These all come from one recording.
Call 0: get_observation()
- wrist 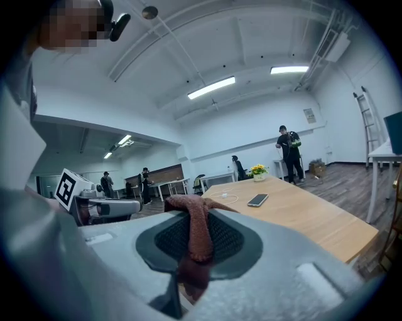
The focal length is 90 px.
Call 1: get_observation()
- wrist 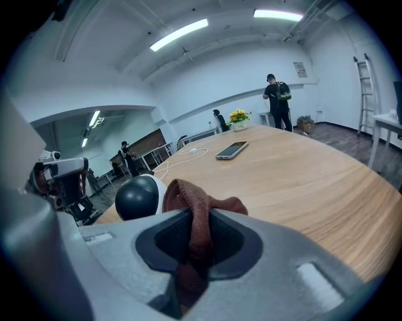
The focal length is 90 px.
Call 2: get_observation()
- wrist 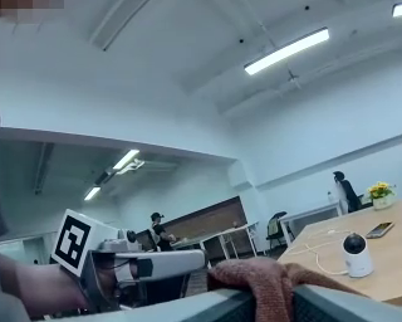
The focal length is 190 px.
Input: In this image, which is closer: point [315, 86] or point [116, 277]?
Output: point [116, 277]
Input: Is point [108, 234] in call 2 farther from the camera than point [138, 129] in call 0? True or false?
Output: False.
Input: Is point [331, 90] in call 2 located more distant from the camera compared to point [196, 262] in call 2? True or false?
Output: True.
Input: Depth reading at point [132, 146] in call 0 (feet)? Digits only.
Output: 16.0
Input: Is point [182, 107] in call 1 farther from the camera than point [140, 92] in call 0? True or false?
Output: True.
